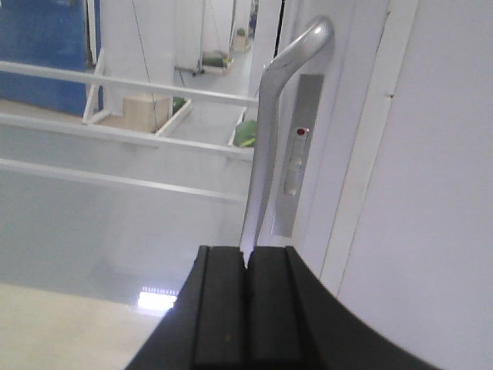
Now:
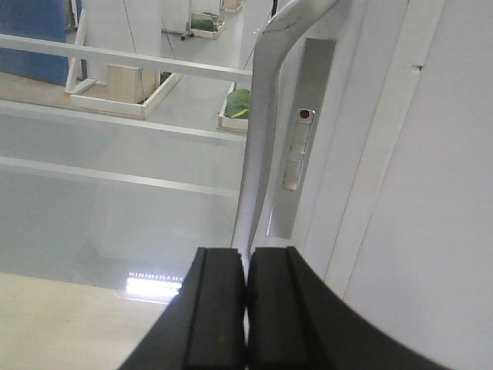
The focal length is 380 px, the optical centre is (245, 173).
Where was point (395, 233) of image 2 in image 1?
[379, 235]
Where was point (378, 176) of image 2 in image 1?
[362, 184]
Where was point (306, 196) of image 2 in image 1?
[303, 201]
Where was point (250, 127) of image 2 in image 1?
[257, 142]
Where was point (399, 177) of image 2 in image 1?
[380, 186]
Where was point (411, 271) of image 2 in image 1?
[395, 270]
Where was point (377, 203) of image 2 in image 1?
[362, 208]
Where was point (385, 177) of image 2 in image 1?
[368, 186]
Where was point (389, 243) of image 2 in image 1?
[374, 243]
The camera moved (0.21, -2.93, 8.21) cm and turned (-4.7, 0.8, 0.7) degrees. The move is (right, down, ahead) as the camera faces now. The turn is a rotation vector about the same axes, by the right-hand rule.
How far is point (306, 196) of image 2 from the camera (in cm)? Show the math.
Match in image 1: (303, 201)
Lens distortion: small
With the camera's turn undone = (303, 201) rotated by (4.7, -0.8, -0.7) degrees = (298, 169)
Shift in y = 169 − 196 = -27 px
Pixels from centre = 169 − 173 = -4 px
Depth = (focal length × move down − pixels from centre × move ahead) ÷ shift = (380 × (-2.93) − (-4) × 8.21) ÷ (-27) = (-1113.4 − (-32.84)) ÷ (-27) = -1080.56 ÷ (-27) = 40.0 cm
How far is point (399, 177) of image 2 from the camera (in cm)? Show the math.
Match in image 1: (380, 186)
Lens distortion: small
With the camera's turn undone = (380, 186) rotated by (4.7, -0.8, -0.7) degrees = (374, 153)
Shift in x = 374 − 399 = -25 px
Pixels from centre = 374 − 245 = 129 px
Depth = (focal length × move right − pixels from centre × move ahead) ÷ shift = (380 × 0.21 − 129 × 8.21) ÷ (-25) = (79.8 − 1059.09) ÷ (-25) = -979.29 ÷ (-25) = 39.2 cm
